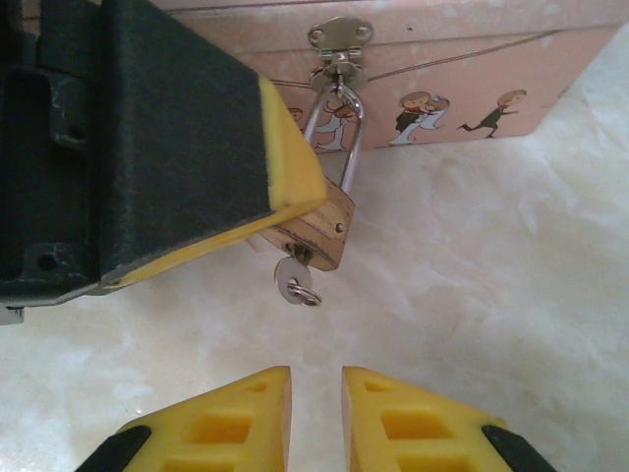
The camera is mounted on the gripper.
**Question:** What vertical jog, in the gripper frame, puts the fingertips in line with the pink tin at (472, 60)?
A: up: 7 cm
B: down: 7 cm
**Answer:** A

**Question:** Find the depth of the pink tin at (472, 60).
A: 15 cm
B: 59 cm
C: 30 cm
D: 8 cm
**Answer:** A

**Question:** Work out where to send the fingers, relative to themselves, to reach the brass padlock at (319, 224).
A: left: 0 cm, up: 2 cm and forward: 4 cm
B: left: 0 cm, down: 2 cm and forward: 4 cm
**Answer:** A

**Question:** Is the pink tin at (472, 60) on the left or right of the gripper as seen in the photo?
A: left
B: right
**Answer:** B

